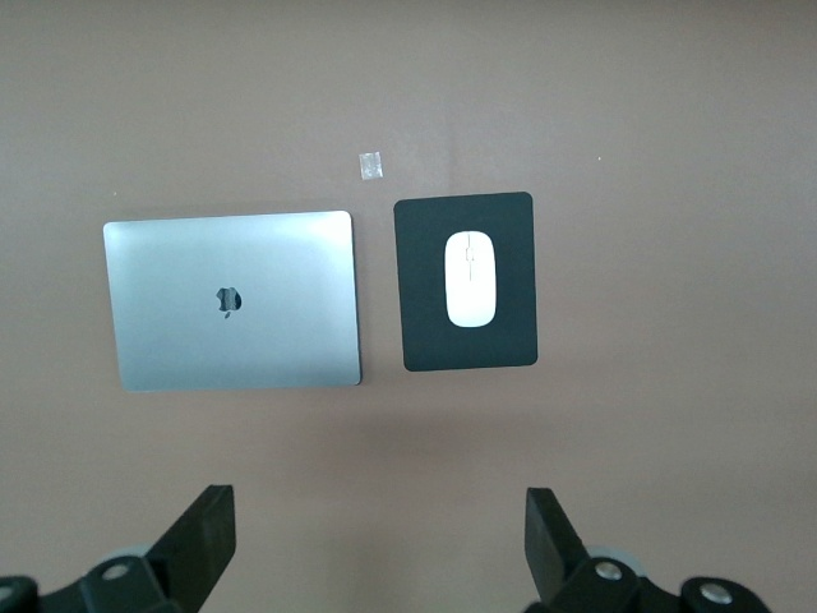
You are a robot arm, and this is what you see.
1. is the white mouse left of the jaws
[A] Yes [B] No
[B] No
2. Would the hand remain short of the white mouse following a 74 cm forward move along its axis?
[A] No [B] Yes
[A] No
